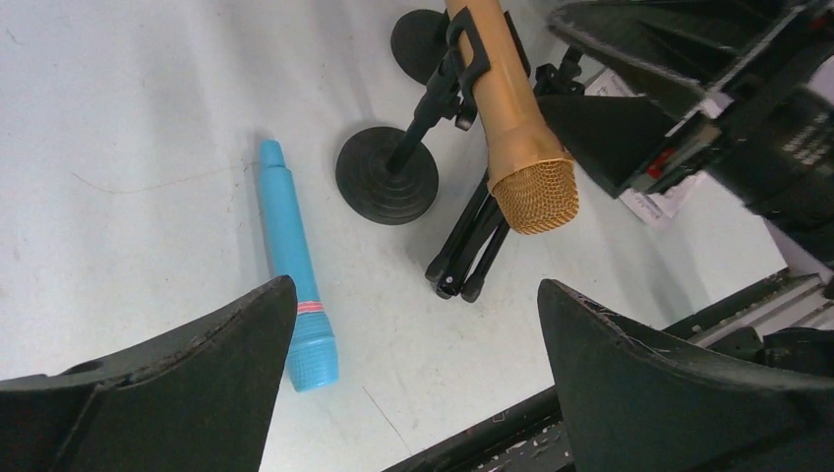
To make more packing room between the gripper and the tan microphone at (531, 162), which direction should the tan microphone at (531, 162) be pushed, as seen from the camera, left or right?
Right.
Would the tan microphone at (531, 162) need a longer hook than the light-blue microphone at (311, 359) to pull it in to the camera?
No.
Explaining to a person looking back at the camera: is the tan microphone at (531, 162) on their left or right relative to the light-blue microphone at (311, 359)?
Left.
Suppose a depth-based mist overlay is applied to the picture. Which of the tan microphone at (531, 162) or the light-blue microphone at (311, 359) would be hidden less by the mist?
The tan microphone.
